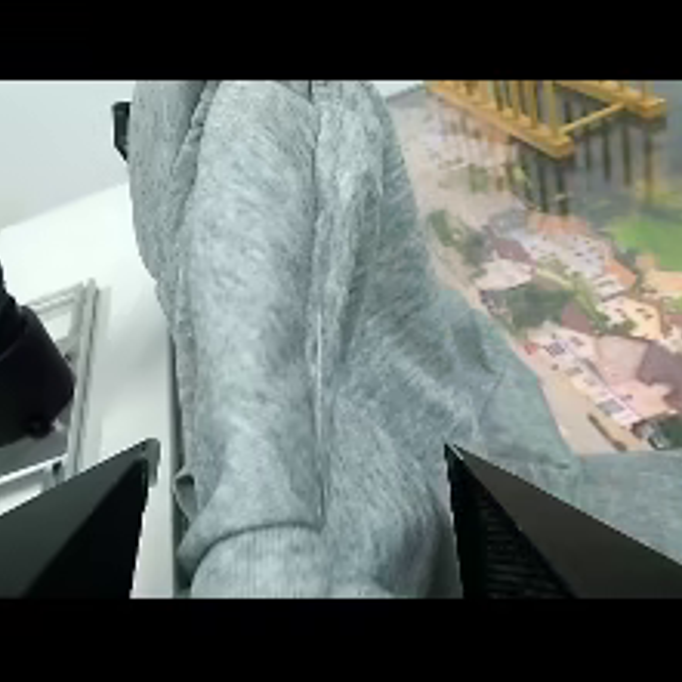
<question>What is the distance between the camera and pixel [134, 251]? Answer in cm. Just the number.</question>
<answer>84.8</answer>
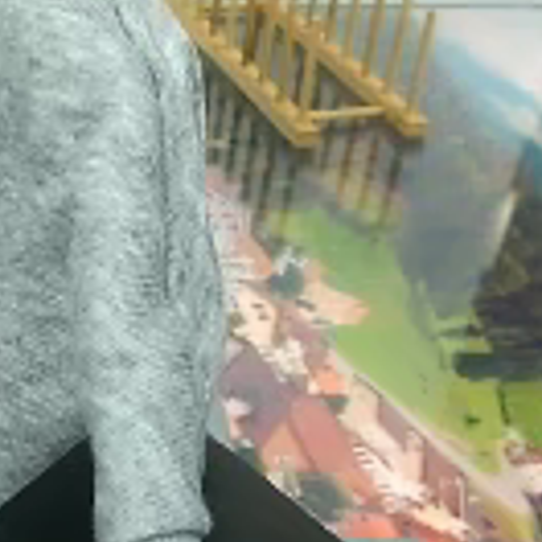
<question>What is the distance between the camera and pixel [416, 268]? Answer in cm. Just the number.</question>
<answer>69.4</answer>
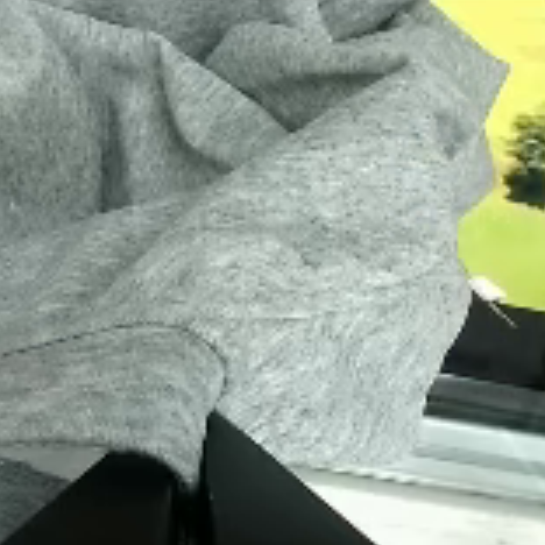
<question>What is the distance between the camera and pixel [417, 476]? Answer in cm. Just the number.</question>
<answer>42.7</answer>
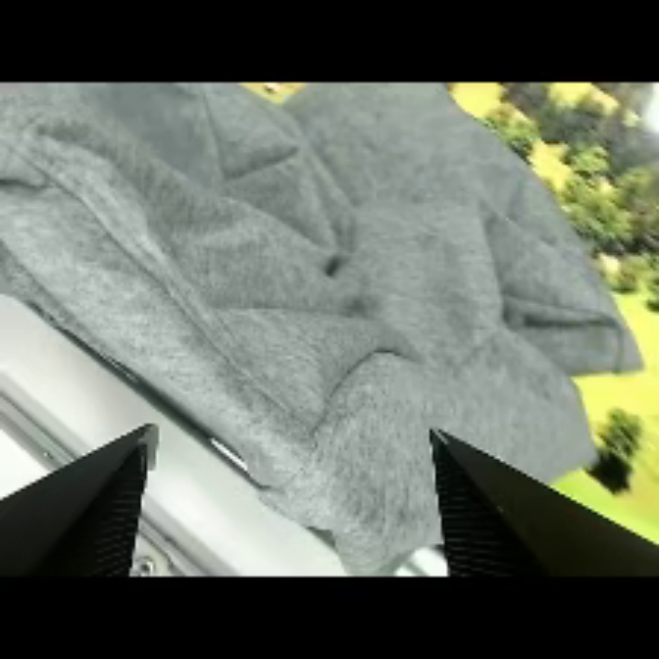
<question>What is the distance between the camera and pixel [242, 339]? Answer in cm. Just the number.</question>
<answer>26.1</answer>
